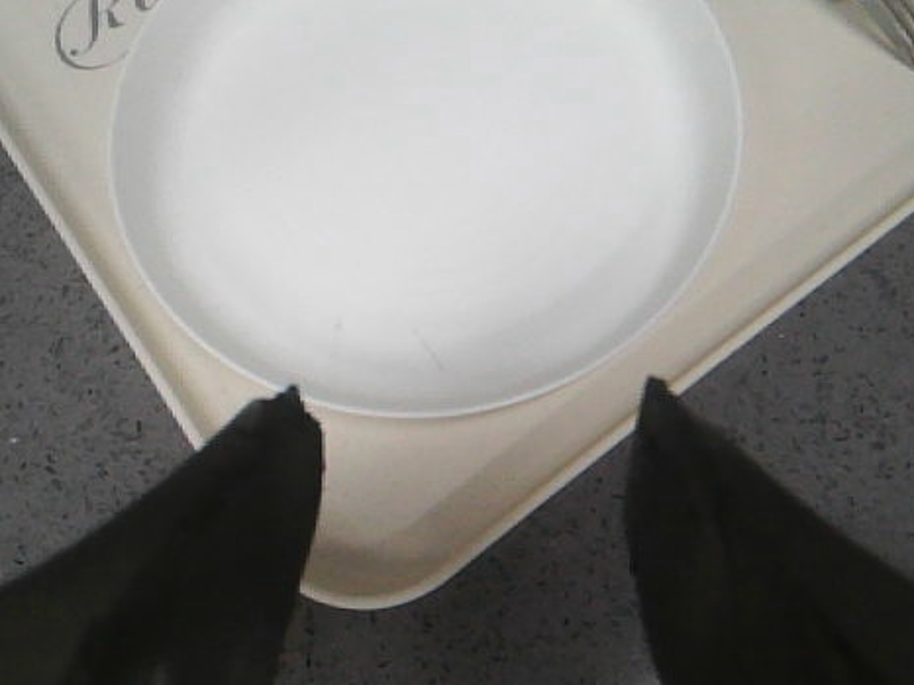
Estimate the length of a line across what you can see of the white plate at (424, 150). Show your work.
True size ≈ 18.3 cm
Edges: (112, 142), (738, 142)
Size in pixels = 738 − 112 = 626 px
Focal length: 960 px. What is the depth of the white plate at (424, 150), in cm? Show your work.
Depth = focal length × true size / size in pixels = 960 × 18.3 / 626 = 28.1 cm
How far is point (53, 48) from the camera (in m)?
0.32
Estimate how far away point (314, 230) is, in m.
0.29
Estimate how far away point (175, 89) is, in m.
0.30
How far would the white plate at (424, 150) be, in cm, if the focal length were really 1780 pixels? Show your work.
Depth = focal length × true size / size in pixels = 1780 × 18.3 / 626 = 52.0 cm
